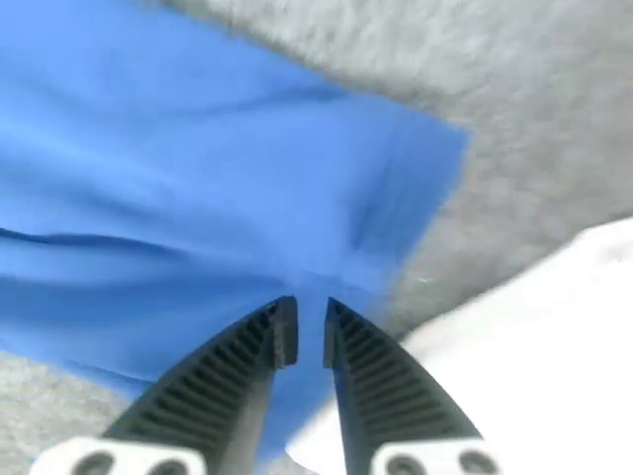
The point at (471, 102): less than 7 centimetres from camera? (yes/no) no
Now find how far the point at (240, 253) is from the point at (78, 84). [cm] 8
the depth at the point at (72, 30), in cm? 14
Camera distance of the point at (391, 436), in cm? 8
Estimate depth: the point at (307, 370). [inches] 8
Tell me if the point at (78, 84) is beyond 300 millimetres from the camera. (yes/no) no
